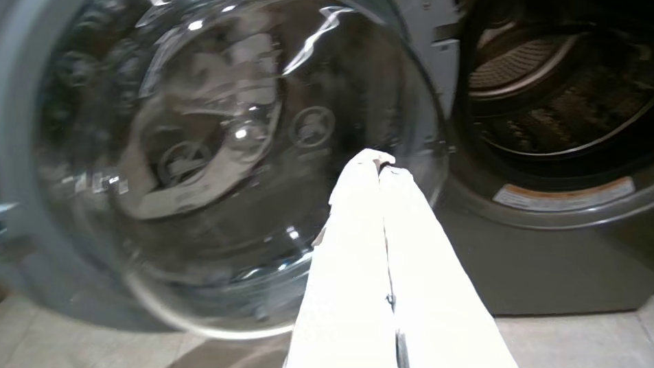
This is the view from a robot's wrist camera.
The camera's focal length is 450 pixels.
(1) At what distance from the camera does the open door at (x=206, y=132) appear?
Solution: 47.1 cm.
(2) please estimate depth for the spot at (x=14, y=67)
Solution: 33.4 cm.
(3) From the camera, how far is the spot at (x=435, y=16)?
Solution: 51.5 cm.
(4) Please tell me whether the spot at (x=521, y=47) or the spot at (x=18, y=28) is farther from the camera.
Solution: The spot at (x=521, y=47).
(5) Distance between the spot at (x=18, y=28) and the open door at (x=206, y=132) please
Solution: 18.4 cm.
